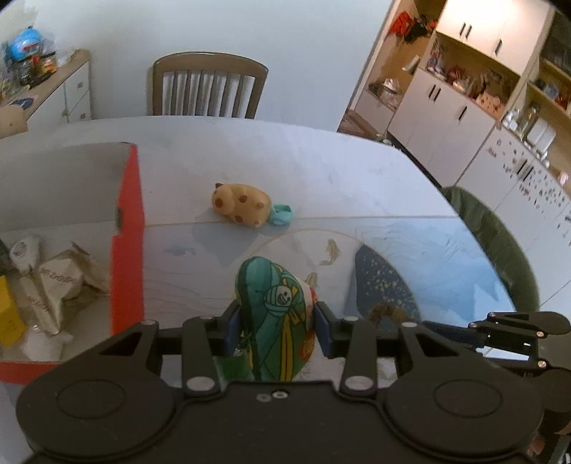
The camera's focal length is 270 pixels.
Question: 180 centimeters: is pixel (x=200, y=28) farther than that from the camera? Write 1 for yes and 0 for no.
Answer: 0

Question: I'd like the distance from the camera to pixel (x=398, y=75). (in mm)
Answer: 2382 millimeters.

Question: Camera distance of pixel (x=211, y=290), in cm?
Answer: 27.1 centimeters.

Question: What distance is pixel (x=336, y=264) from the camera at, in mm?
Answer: 344 millimeters.

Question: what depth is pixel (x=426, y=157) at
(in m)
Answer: 2.142 meters.

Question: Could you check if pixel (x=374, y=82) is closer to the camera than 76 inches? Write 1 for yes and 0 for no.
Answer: 0

